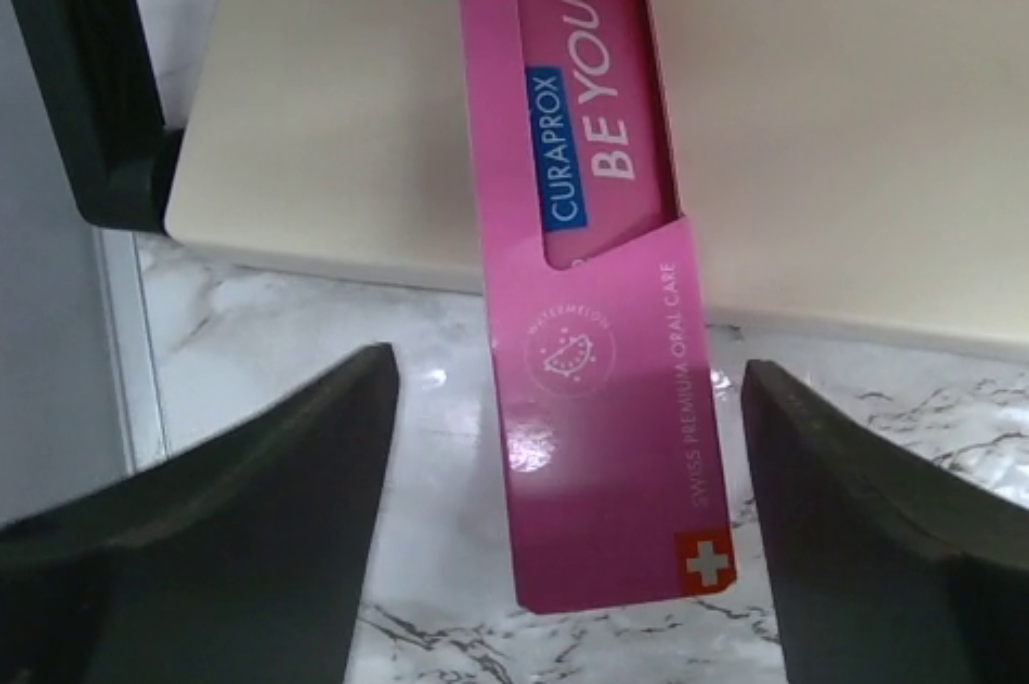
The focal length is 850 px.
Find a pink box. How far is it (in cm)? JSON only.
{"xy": [592, 297], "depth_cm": 14.5}
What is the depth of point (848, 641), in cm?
8.6
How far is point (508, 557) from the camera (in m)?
0.200
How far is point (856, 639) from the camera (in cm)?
8.3
